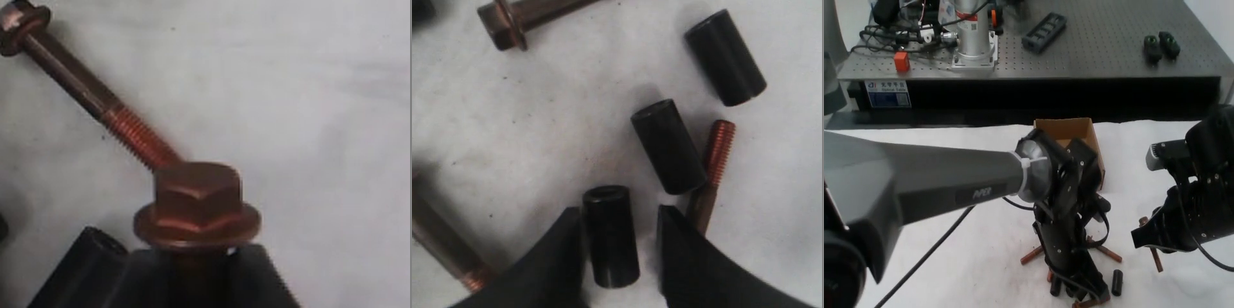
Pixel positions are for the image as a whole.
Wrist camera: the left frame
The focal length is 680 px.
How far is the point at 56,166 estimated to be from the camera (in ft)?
0.69

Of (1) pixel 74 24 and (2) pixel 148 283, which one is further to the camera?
(1) pixel 74 24

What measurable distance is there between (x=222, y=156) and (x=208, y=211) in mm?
104

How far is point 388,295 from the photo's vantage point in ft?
0.65

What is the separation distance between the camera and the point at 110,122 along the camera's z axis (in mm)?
202

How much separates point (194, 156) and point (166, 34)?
0.127 ft

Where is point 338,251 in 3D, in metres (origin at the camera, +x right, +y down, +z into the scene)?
(0.038, 0.028, 0.200)

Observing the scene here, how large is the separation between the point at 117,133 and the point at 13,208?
4.1cm

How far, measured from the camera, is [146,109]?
0.683ft

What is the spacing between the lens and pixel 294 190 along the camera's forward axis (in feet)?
0.66

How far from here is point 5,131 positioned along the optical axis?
0.699 feet

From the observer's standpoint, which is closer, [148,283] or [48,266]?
[148,283]

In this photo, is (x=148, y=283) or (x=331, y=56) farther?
(x=331, y=56)

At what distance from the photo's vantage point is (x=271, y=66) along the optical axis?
0.20m

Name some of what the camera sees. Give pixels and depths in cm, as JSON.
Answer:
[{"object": "copper bolt", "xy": [198, 206], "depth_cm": 10.1}]

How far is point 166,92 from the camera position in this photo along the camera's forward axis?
0.21m

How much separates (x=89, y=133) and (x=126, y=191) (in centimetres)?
2.1

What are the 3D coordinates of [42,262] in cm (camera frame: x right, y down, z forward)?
(-4.9, 3.3, 21.0)
